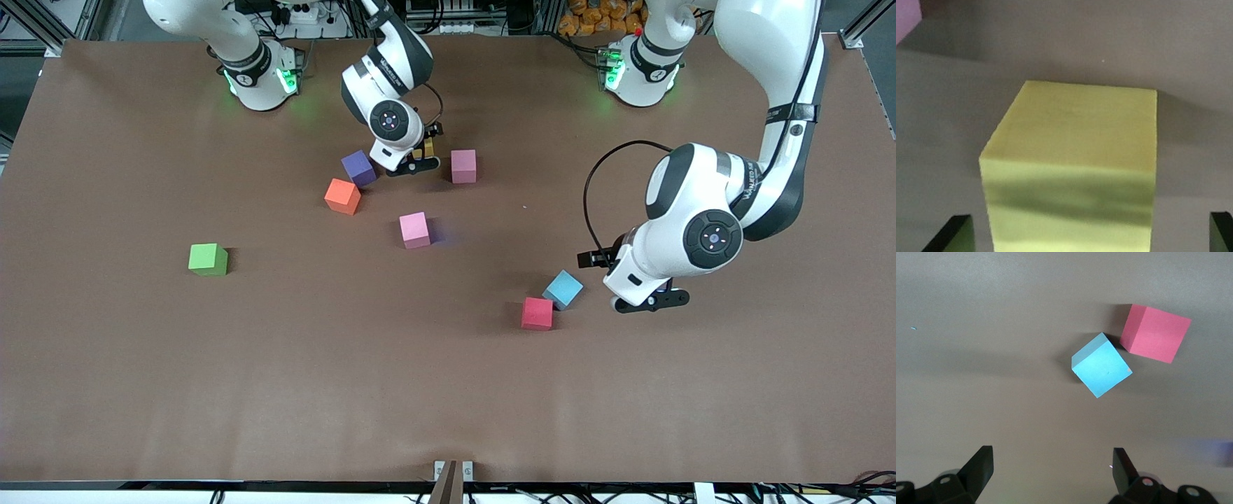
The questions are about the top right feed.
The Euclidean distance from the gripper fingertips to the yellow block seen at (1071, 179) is 3.3 centimeters.
